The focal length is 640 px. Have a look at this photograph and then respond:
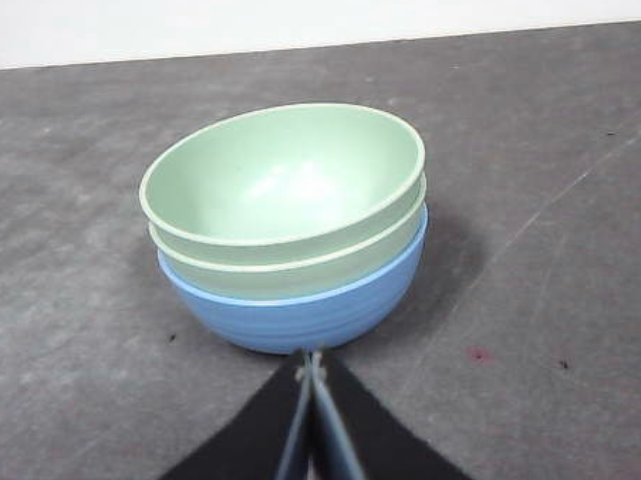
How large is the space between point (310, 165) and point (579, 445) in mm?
197

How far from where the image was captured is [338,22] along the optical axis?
75.1 centimetres

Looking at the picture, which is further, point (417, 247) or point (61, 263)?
point (61, 263)

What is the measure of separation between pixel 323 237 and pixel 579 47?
1.658 ft

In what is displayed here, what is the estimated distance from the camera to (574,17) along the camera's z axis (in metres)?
0.701

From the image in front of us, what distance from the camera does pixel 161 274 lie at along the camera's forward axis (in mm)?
397

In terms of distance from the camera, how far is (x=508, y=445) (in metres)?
0.260

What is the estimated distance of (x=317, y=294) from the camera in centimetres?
26.8

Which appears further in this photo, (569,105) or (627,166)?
(569,105)

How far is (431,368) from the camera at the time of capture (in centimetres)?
30.0

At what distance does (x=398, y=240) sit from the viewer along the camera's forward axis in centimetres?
28.0

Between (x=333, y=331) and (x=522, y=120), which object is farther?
(x=522, y=120)

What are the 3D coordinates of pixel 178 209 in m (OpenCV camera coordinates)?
(-0.073, -0.016, 0.329)

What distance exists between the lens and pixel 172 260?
28.1 centimetres

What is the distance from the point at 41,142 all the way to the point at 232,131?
0.340m

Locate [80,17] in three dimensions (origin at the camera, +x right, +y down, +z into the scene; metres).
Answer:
(-0.301, -0.279, 0.804)

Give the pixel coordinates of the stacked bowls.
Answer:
[289,235]

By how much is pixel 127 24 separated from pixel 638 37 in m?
0.583
